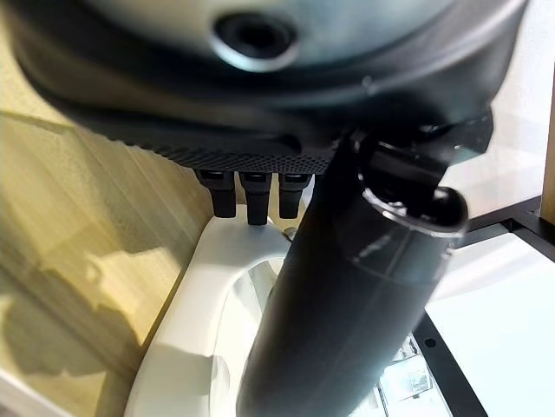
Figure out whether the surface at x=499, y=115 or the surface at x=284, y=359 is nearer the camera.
the surface at x=284, y=359
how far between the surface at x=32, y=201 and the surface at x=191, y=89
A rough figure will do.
around 9cm
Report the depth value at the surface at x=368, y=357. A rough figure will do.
around 7cm
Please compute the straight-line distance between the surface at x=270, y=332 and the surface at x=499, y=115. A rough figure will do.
around 37cm
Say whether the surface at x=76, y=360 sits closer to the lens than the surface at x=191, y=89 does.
no
